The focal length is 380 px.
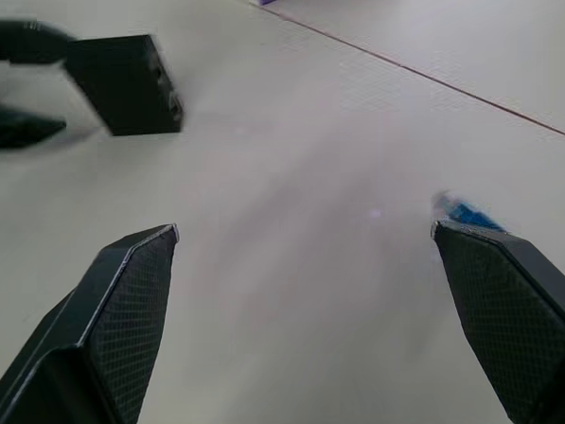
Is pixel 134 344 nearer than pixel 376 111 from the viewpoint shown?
Yes

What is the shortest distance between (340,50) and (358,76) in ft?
0.094

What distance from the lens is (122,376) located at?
64 mm

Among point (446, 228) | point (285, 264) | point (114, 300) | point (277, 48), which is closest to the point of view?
point (114, 300)

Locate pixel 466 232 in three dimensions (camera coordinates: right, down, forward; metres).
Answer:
(0.043, 0.005, 0.087)

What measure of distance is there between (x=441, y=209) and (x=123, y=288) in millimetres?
145

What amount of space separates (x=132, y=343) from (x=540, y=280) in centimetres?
7.4

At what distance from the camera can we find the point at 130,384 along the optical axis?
67mm

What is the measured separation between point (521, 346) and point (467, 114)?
0.550ft

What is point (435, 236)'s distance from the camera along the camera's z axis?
104mm

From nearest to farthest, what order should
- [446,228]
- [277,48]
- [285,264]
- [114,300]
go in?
[114,300], [446,228], [285,264], [277,48]

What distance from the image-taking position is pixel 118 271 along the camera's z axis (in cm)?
6.7

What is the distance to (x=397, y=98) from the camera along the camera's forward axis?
0.218m

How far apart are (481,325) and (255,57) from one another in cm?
22.8

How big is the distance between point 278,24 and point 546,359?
0.270m

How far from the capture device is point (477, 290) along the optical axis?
0.082m

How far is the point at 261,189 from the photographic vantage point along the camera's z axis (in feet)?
0.642

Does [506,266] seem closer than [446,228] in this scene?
Yes

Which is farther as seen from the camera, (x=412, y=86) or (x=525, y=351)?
(x=412, y=86)

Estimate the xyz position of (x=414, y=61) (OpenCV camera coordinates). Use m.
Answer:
(0.081, -0.093, 0.232)

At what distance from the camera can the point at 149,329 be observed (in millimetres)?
77

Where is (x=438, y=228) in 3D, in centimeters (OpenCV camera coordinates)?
(4.2, 0.4, 10.1)

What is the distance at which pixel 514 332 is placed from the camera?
6.9 centimetres
